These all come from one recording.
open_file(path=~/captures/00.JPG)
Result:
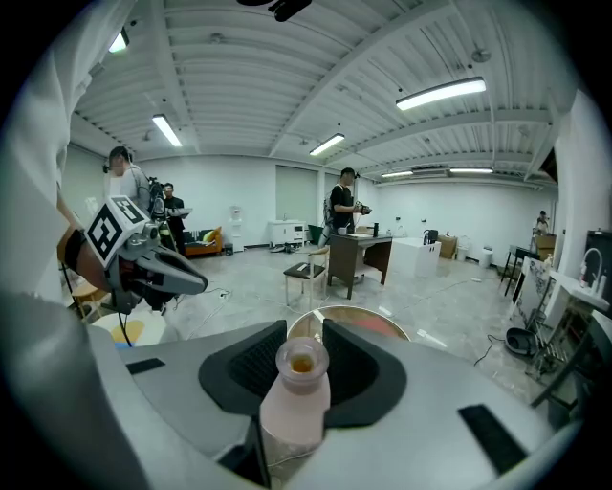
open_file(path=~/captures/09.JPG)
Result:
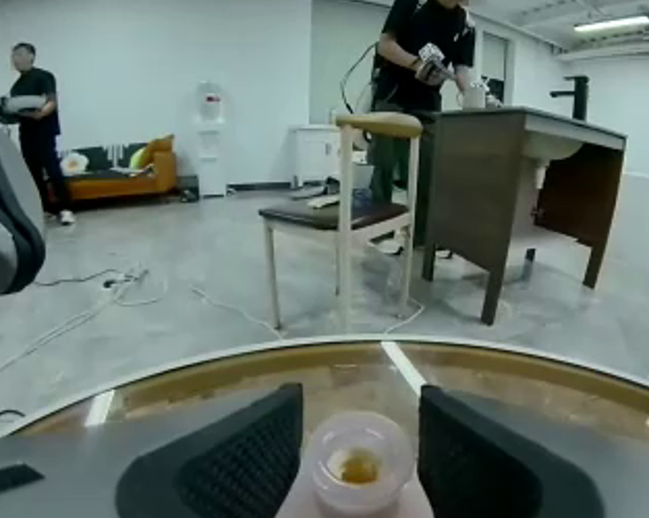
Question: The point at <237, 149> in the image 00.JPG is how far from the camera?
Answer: 3.36 m

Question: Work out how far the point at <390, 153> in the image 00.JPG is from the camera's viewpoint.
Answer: 3.58 m

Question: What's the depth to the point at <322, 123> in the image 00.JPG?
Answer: 2.51 m

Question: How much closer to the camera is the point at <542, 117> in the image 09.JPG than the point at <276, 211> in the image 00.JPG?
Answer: 3.62 m

